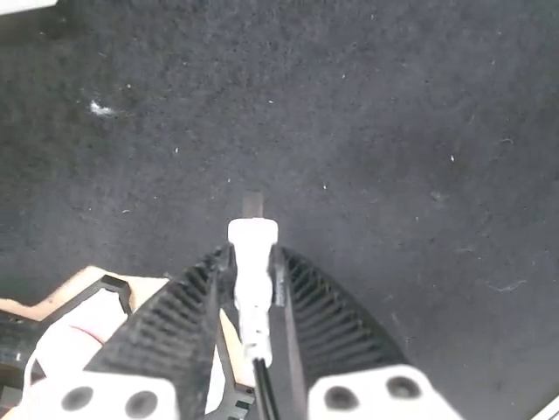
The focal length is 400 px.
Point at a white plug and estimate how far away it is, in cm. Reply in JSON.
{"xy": [251, 239], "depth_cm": 12.8}
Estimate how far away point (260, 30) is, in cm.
15.6
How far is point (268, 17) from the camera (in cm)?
15.4
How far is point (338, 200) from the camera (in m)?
0.188
